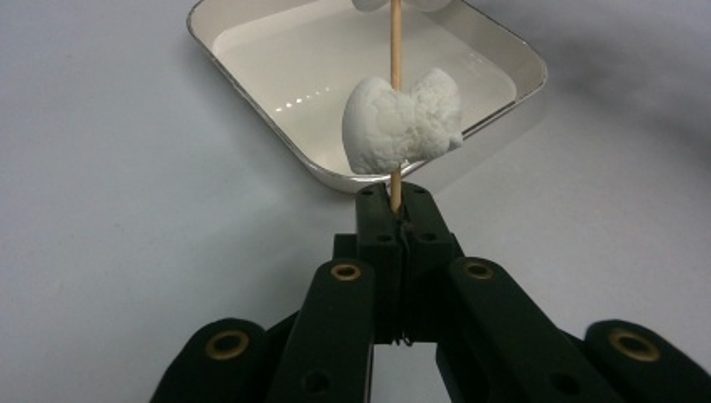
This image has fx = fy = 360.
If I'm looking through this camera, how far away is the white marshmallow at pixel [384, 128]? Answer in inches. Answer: About 4.1 inches
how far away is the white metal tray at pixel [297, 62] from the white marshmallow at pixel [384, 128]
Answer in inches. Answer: About 4.5 inches
